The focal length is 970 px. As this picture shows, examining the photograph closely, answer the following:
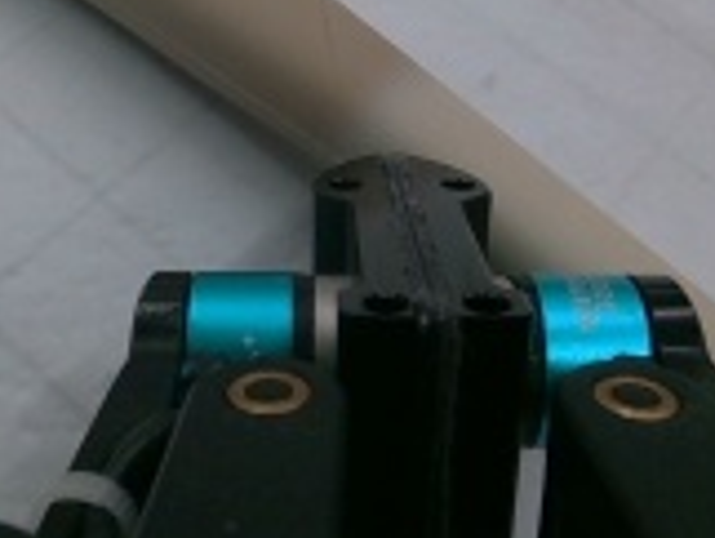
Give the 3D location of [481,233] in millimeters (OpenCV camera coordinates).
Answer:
(12, -4, 95)

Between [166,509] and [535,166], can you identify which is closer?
[166,509]

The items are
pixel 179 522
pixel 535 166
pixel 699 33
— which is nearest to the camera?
pixel 179 522

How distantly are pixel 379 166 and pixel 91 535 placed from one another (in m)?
0.05

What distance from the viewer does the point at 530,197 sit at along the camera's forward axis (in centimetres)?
10.4

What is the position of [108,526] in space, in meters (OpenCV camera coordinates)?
(-0.016, 0.016, 0.062)

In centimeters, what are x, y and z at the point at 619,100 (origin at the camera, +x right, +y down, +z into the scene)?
(3.7, -2.4, 13.6)

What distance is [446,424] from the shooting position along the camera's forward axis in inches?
2.93

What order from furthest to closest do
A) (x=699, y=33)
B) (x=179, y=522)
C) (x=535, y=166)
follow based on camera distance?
(x=699, y=33) > (x=535, y=166) > (x=179, y=522)

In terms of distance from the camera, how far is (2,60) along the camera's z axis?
0.12m

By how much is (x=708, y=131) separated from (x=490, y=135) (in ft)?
0.15

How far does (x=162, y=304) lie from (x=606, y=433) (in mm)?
37

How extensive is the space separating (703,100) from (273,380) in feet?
0.31

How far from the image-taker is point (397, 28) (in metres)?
0.14

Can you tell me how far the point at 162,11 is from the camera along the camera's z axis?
0.12m

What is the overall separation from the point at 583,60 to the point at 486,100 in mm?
18

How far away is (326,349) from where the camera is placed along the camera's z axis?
7.7 centimetres

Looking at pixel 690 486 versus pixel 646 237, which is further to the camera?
pixel 646 237

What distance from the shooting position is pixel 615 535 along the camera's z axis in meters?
0.06

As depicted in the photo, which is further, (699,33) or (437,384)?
(699,33)

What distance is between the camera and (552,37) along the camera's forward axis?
0.457 ft

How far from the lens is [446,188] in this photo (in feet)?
0.31
